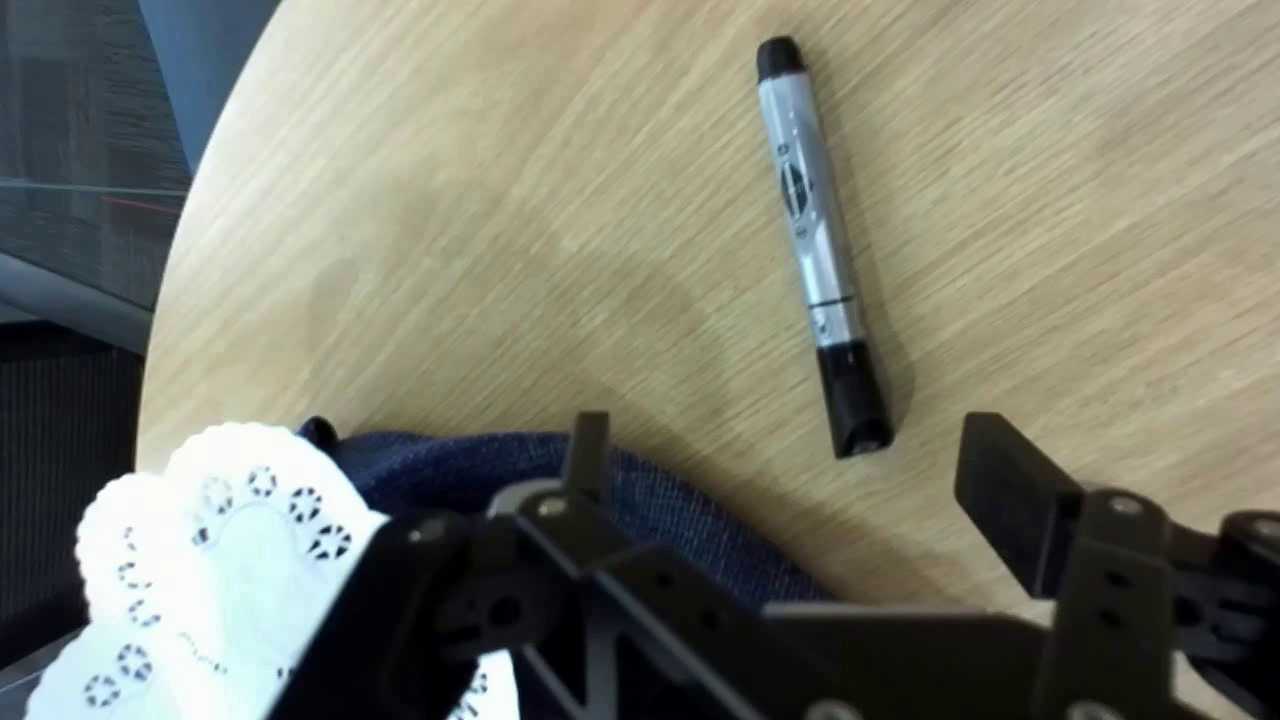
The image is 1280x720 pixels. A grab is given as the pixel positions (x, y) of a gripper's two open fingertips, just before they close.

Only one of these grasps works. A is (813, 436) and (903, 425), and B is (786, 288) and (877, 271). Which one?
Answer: B

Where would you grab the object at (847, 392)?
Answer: [[766, 263], [887, 233]]

